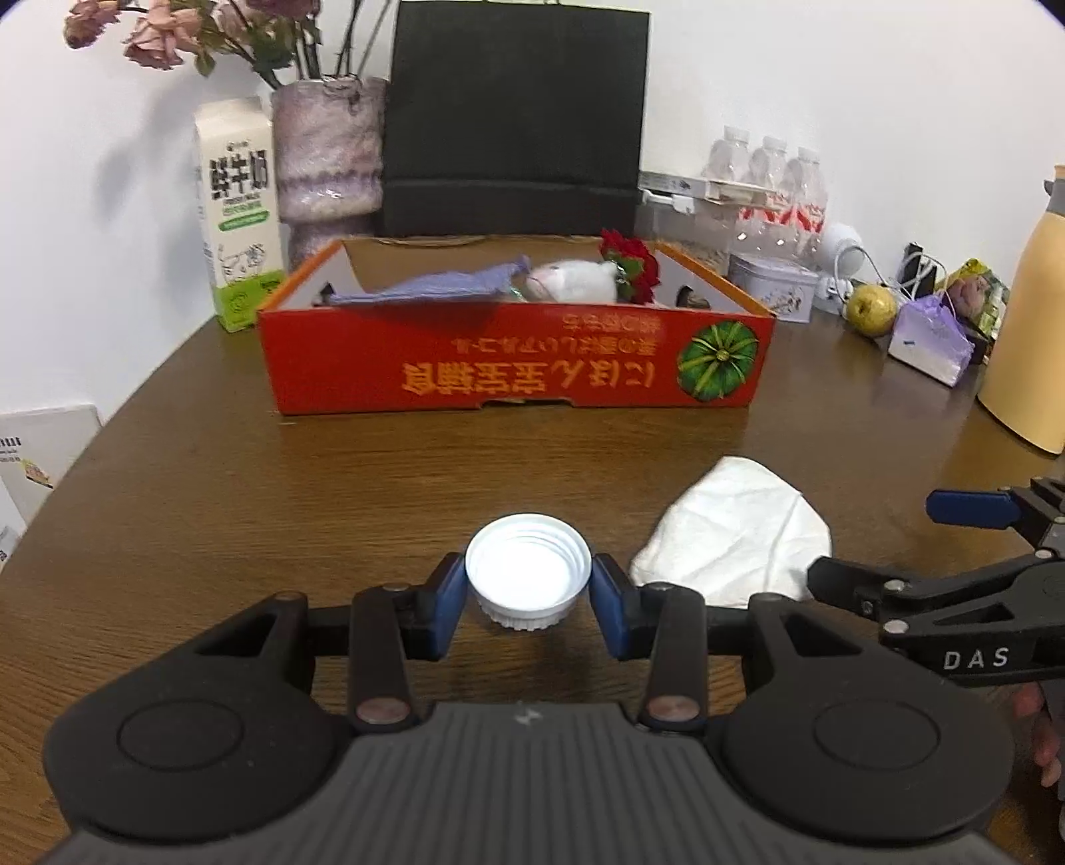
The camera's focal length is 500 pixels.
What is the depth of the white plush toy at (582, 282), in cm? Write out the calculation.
Physical span ≈ 6.0 cm
Edges: (526, 282), (616, 282)
Apparent span = 616 - 526 = 90 px
Distance = focal length × physical span / apparent span = 500 × 6.0 / 90 = 33.3 cm
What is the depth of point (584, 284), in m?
0.31
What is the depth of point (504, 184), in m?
0.43
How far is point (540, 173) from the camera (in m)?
0.43
